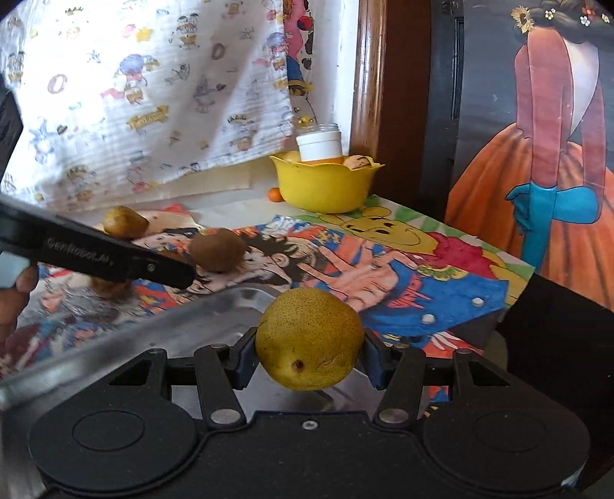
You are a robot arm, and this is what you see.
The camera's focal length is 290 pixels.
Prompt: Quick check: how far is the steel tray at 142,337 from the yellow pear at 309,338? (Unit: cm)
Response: 16.9 centimetres

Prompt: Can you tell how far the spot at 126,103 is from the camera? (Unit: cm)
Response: 31.5 centimetres

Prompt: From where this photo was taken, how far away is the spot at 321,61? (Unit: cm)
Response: 56.1 centimetres

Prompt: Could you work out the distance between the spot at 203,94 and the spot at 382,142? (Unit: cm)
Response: 39.8 centimetres

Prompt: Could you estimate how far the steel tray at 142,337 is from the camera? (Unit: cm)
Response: 20.2 centimetres

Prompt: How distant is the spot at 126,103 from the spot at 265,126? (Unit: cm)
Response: 27.6 centimetres

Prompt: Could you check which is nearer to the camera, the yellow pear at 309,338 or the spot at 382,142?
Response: The yellow pear at 309,338

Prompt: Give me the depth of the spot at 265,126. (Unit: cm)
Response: 51.4 centimetres

